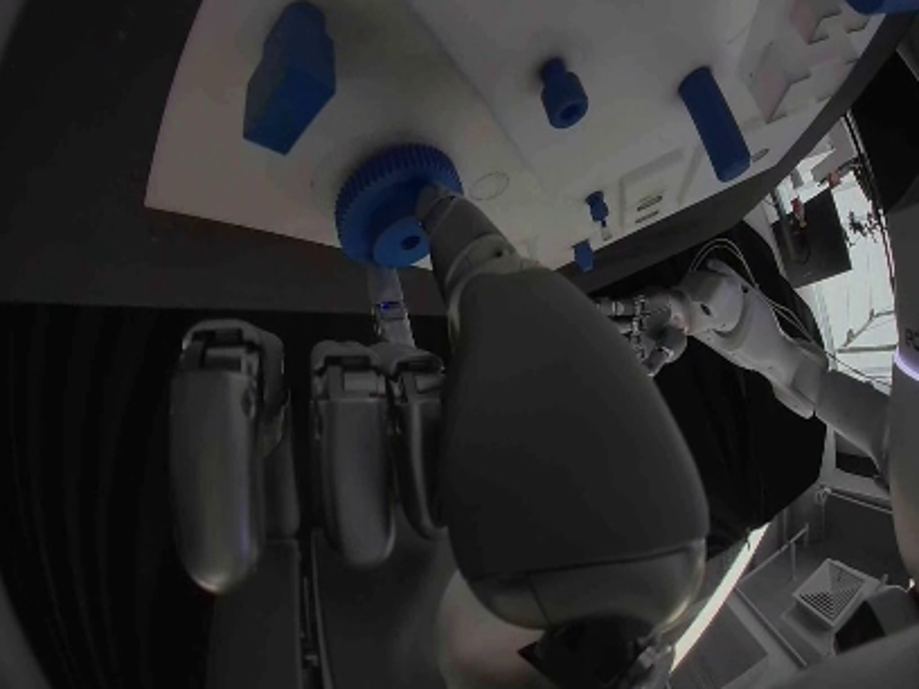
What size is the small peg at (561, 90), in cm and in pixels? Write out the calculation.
Physical span: about 1.7 cm
Edge pixels: (551, 60), (573, 124)
Span in the image = sqrt((573 - 551)^2 + (124 - 60)^2) = 68 px
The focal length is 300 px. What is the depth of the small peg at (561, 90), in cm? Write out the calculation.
Depth = focal length * physical span / span in the image = 300 * 1.7 / 68 = 7.5 cm
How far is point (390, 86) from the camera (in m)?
0.09
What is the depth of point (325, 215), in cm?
13.8
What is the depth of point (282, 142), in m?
0.06
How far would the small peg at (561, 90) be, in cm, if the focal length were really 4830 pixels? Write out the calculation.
Depth = focal length * physical span / span in the image = 4830 * 1.7 / 68 = 120.8 cm
